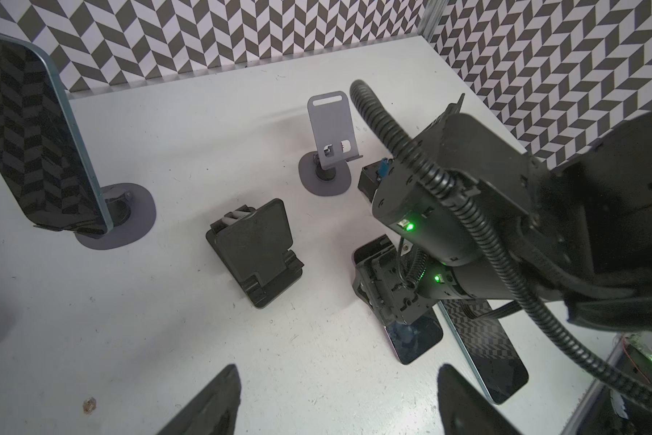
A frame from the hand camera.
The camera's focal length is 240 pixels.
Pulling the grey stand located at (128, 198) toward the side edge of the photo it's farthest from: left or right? right
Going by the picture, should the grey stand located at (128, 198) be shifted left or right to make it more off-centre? left
